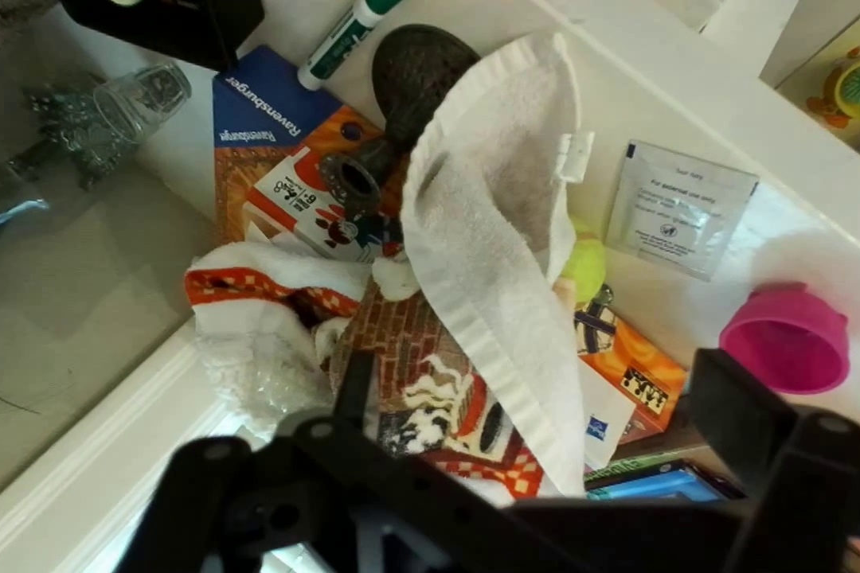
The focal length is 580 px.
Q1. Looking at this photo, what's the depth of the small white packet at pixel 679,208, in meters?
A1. 0.313m

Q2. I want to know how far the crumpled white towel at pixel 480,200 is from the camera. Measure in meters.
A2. 0.283m

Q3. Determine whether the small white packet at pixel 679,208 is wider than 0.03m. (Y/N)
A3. Y

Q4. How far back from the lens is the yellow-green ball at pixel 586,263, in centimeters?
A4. 32.6cm

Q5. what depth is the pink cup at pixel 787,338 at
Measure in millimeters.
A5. 319mm

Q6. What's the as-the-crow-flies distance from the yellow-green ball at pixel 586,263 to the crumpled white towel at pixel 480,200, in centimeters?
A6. 8.1cm

